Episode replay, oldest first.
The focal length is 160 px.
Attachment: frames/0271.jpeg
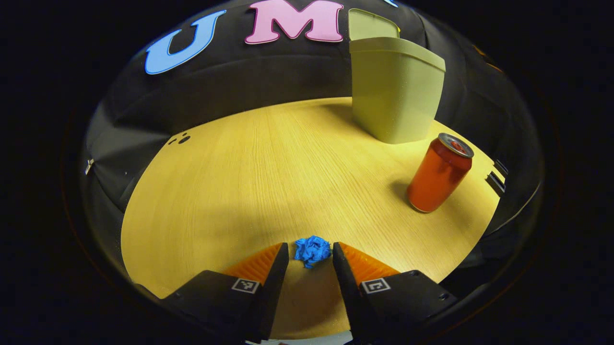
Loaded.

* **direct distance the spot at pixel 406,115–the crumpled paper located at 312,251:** 324 mm
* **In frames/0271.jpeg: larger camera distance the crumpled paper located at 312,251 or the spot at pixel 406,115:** the spot at pixel 406,115
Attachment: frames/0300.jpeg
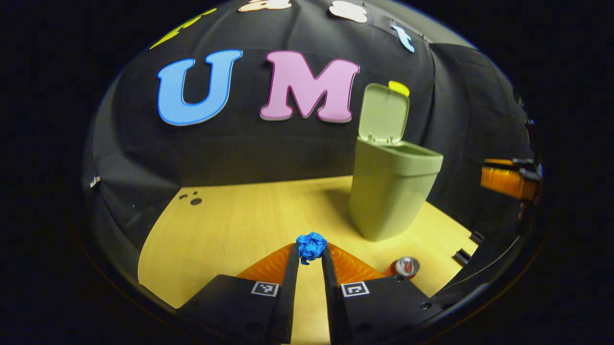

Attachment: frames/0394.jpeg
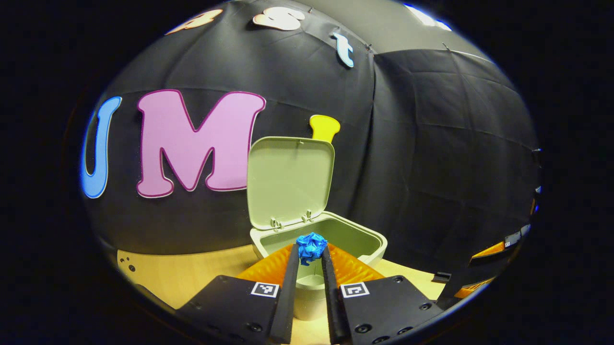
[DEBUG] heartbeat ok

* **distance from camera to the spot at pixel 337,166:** 699 mm
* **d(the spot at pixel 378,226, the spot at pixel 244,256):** 732 mm
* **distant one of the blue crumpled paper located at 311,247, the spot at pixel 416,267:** the spot at pixel 416,267
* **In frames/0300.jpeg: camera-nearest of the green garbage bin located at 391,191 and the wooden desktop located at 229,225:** the green garbage bin
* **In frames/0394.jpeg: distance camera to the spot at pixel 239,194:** 423 mm
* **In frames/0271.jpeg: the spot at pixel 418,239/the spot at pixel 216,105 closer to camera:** the spot at pixel 418,239
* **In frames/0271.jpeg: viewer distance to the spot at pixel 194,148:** 362 mm
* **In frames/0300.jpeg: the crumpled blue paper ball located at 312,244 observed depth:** 126 mm
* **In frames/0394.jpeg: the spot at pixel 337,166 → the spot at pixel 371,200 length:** 348 mm
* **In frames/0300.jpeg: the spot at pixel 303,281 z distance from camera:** 257 mm
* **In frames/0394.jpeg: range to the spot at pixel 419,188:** 630 mm
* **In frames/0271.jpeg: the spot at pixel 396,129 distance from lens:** 278 mm
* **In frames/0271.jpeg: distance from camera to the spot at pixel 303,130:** 376 mm
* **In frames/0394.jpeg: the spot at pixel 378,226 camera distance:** 790 mm
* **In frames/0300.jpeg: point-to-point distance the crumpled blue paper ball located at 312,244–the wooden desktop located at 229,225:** 387 mm
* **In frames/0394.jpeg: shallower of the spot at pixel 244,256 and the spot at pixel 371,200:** the spot at pixel 244,256
